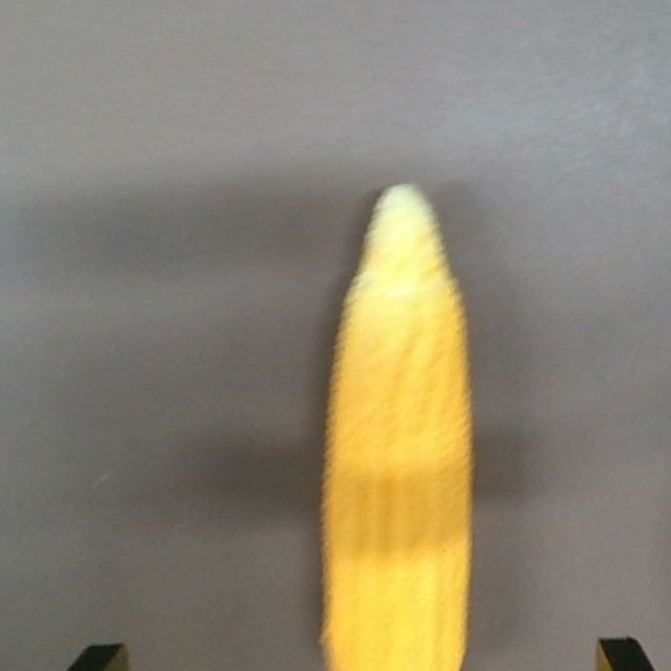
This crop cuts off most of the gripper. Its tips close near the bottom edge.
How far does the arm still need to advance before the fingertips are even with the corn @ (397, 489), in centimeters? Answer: ~8.5 cm
